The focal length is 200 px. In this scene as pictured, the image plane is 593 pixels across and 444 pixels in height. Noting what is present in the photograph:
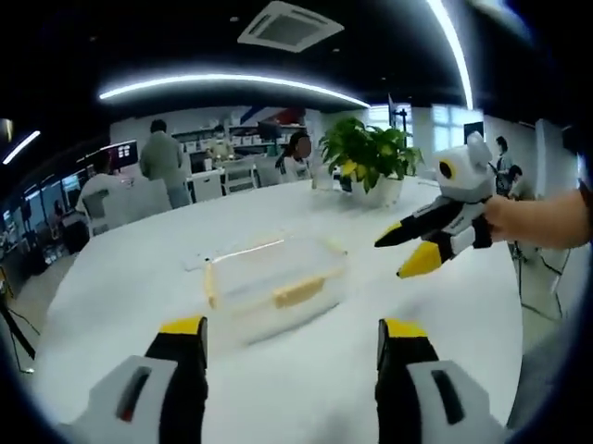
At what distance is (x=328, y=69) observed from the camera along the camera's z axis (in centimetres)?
316.2

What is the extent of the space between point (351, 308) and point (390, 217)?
414mm

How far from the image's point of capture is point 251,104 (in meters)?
5.06

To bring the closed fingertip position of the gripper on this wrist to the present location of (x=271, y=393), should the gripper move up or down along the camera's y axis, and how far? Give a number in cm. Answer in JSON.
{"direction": "down", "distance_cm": 11.2}

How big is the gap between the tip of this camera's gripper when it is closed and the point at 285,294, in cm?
7.9

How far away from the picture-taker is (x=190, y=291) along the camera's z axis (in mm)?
291

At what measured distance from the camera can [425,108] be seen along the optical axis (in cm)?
326.9

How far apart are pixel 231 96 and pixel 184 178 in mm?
3817

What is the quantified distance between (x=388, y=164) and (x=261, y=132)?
4097 millimetres

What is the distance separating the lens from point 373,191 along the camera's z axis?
0.63 meters

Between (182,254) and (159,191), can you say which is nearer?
(182,254)

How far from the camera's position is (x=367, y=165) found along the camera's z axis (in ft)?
1.86

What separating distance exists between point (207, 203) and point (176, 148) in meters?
1.67

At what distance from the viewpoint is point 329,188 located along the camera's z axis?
92.6cm

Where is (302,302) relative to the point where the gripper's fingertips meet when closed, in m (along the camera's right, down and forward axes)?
(0.013, 0.035, 0.094)

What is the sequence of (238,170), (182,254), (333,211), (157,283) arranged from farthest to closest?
(238,170) > (333,211) > (182,254) > (157,283)

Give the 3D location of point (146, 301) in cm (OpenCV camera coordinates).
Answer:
(-25.8, 12.6, 25.6)

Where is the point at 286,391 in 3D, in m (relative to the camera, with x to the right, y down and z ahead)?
(-0.006, 0.161, 0.144)

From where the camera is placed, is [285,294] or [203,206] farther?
[203,206]

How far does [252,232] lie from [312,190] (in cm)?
54.9

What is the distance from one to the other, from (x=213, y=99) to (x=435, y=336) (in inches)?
237.58

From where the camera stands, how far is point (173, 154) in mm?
1886

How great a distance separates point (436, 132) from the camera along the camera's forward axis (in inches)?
130.11

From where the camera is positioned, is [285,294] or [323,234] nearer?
[285,294]

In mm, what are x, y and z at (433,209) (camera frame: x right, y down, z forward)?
(189, -27, 214)

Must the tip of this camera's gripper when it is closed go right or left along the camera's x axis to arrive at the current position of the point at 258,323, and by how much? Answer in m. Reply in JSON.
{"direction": "left", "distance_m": 0.037}

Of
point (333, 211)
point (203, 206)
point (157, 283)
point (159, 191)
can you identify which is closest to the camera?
point (157, 283)
